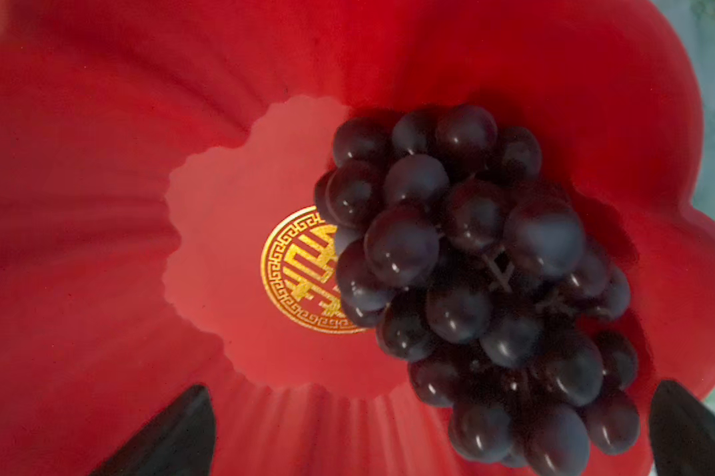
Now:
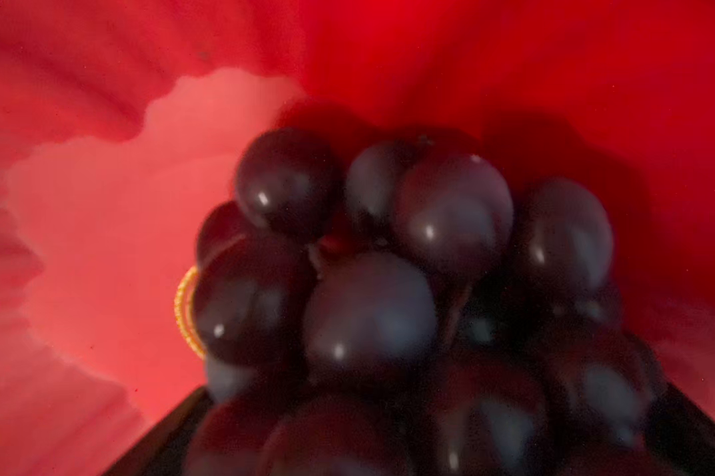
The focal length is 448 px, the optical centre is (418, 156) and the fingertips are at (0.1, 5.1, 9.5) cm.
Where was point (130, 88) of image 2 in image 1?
[245, 113]
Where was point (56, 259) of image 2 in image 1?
[189, 235]
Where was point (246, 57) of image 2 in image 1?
[308, 87]
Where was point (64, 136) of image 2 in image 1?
[204, 148]
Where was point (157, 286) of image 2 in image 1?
[249, 251]
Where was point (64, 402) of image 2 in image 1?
[184, 352]
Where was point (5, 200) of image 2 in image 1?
[165, 194]
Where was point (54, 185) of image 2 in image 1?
[194, 181]
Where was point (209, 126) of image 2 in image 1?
[286, 133]
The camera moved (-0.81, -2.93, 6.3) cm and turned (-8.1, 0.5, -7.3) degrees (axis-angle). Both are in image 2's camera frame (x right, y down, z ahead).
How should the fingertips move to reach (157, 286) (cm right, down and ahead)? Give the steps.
Same point in image 1: (249, 251)
Lens distortion: small
With the camera's turn undone = (249, 251) rotated by (8.1, -0.5, 7.3) degrees = (241, 165)
Disparity in y = 165 - 286 = -121 px
Pixels from centre = 165 - 156 = 9 px
Depth = (focal length * move down - pixels from centre * move ahead) / disparity = (448 * (-2.93) - 9 * 6.3) / (-121) = (-1312.64 - 56.7) / (-121) = -1369.34 / (-121) = 11.3 cm
Right of the camera ~ -6.6 cm
Down from the camera ~ 3.1 cm
Offset = (right, down, depth) - fingertips = (-6.6, 3.1, 11.3) - (0.1, 5.1, 9.5) = (-6.7, -2.0, 1.8) cm
If I closed now, would that point be between the fingertips? no
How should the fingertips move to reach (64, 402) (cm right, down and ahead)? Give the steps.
Same point in image 1: (184, 352)
Lens distortion: small
With the camera's turn undone = (184, 352) rotated by (8.1, -0.5, 7.3) degrees = (171, 252)
Disparity in y = 252 - 402 = -150 px
Pixels from centre = 252 - 156 = 96 px
Depth = (focal length * move down - pixels from centre * move ahead) / disparity = (448 * (-2.93) - 96 * 6.3) / (-150) = (-1312.64 - 604.8) / (-150) = -1917.44 / (-150) = 12.8 cm
Right of the camera ~ -10.2 cm
Down from the camera ~ 6.6 cm
Offset = (right, down, depth) - fingertips = (-10.2, 6.6, 12.8) - (0.1, 5.1, 9.5) = (-10.3, 1.5, 3.3) cm
If I closed now, would that point be between the fingertips? no
